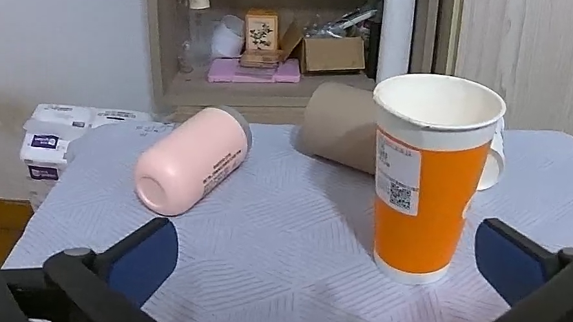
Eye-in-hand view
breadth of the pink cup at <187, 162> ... 5.7 centimetres.
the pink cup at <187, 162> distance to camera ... 37.5 centimetres.
